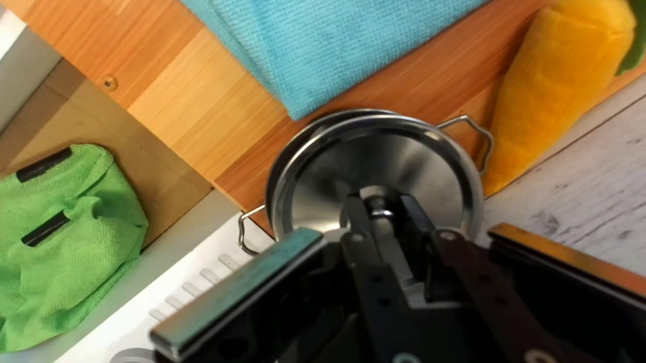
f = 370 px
Does the orange plush carrot located at <559, 75> or the point at <203, 181> sit farther from the camera? the point at <203, 181>
what depth is the silver lid located at <328, 166> at
Answer in millimeters. 184 millimeters
Where along the depth axis is the point at <471, 235>, counting from the camera? Answer in millimeters. 193 millimeters
Depth of the point at <218, 47> from the viewer? Answer in millimeters. 193 millimeters
What is the distance between the camera and the point at <243, 316>? Answer in millimeters. 91 millimeters
